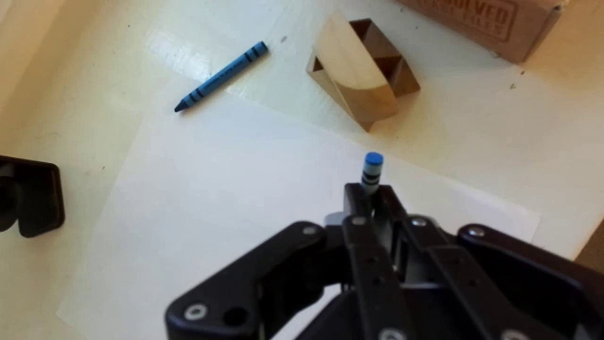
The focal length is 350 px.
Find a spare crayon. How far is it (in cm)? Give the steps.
Pixel: (222, 77)
Edges: (175, 111), (265, 45)
Size in the image = √((265 - 175)² + (111 - 45)²) = 112 px
Actual size ≈ 8.6 cm
Distance = focal length × actual size / size in the image = 350 × 8.6 / 112 = 26.9 cm
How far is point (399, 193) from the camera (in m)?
0.209
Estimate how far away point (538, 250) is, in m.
0.111
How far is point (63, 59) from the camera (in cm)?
31.9
